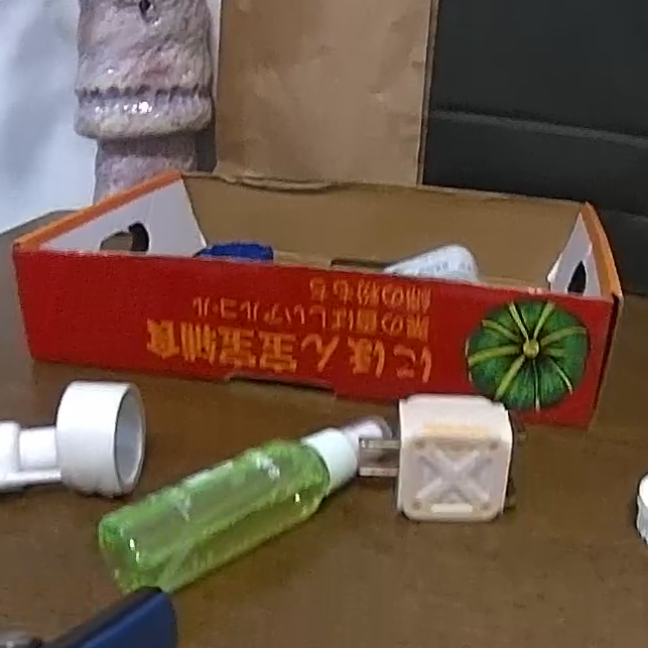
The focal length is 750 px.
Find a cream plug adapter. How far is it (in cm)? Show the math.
Position in the image: (455, 472)
Endpoints: (436, 521), (439, 396)
Span in the image = √((439 - 436)² + (521 - 396)²) = 125 px
Physical span ≈ 5.1 cm
Distance = focal length × physical span / span in the image = 750 × 5.1 / 125 = 30.6 cm
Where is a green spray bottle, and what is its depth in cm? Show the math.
Position in the image: (231, 512)
Endpoints: (229, 458), (269, 541)
Span in the image = √((269 - 229)² + (541 - 458)²) = 92 px
Physical span ≈ 3.4 cm
Distance = focal length × physical span / span in the image = 750 × 3.4 / 92 = 27.7 cm
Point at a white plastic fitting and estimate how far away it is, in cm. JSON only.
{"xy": [19, 457], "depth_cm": 28.1}
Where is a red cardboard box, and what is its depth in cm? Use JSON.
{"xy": [311, 336], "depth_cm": 37.2}
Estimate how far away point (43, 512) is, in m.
0.28
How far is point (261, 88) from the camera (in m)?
0.63
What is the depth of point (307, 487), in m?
0.28
